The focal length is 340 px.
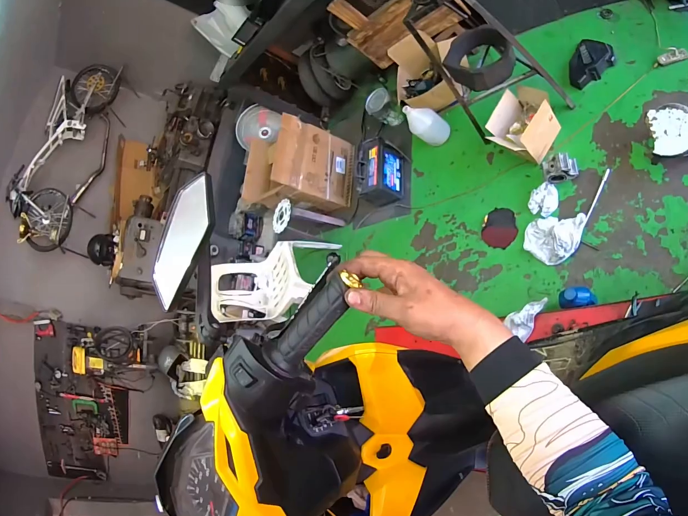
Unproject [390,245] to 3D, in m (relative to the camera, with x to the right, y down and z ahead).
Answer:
(0.240, -0.066, 1.758)

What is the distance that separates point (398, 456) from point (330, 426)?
175 millimetres

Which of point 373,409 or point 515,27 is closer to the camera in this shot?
point 373,409

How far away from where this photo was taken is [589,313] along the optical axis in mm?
848

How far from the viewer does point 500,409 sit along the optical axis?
280mm

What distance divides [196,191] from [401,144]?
169.1 cm

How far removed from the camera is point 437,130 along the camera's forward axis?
1.53 m

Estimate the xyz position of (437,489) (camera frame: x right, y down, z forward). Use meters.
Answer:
(0.193, 0.546, 0.651)

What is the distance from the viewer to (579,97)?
106.7 cm

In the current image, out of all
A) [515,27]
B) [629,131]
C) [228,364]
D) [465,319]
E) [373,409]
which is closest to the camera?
[465,319]

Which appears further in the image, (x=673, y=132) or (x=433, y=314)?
(x=673, y=132)

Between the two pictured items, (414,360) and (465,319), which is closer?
(465,319)

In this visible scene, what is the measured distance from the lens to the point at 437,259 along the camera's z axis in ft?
5.03

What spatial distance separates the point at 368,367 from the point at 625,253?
974 millimetres

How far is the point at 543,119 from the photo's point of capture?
1054 mm

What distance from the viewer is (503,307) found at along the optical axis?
1258mm

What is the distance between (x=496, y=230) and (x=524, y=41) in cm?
97.7

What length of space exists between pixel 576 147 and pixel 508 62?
17.07 inches

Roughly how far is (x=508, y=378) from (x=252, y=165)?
2.02 m

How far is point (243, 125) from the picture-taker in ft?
7.90

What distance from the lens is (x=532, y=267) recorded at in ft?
3.80

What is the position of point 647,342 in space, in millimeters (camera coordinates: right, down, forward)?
(362, 106, 285)

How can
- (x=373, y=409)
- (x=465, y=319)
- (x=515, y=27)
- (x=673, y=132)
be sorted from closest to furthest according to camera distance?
(x=465, y=319) < (x=373, y=409) < (x=673, y=132) < (x=515, y=27)
